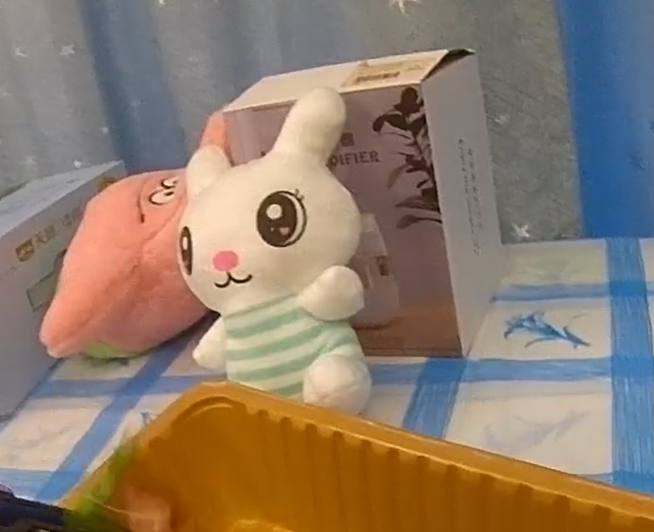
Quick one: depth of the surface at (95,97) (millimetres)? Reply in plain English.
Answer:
The surface at (95,97) is at a depth of 861 millimeters.
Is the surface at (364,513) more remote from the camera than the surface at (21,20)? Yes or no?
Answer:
no
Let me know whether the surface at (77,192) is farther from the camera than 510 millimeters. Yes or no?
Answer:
yes
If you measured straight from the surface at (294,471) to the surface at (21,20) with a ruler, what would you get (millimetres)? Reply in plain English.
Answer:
The distance from the surface at (294,471) to the surface at (21,20) is 745 millimeters.
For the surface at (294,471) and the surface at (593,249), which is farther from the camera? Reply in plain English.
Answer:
Seen from the camera, of the surface at (294,471) and the surface at (593,249) the further one is the surface at (593,249).
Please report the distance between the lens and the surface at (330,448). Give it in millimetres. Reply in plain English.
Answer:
Looking through the camera, the surface at (330,448) is about 315 millimeters away.
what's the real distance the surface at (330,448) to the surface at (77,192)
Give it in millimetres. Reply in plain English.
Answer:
The surface at (330,448) and the surface at (77,192) are 452 millimeters apart.
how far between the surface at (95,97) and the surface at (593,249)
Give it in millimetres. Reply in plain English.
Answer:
The surface at (593,249) lies at a distance from the surface at (95,97) of about 605 millimeters.
